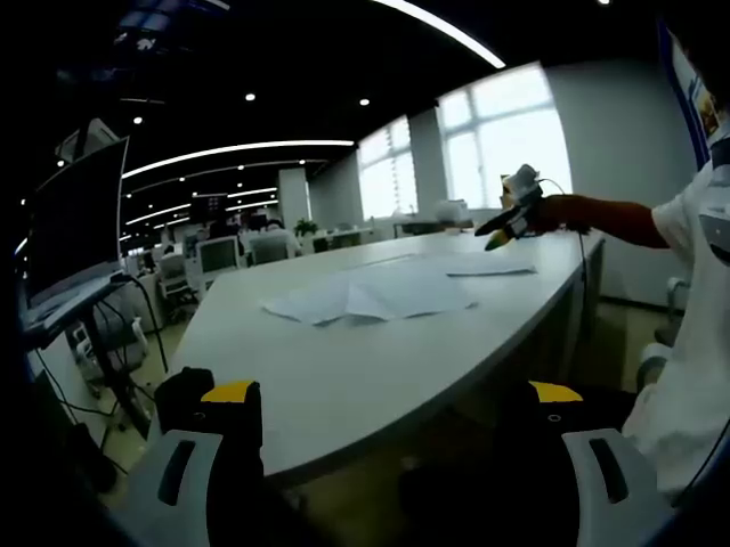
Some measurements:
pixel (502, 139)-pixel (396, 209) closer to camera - pixel (502, 139)
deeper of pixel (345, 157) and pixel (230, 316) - pixel (345, 157)
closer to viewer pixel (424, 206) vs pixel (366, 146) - pixel (424, 206)
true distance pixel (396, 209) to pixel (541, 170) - 2.67 m
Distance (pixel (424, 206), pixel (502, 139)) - 1.62 m
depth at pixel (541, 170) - 2.05 m
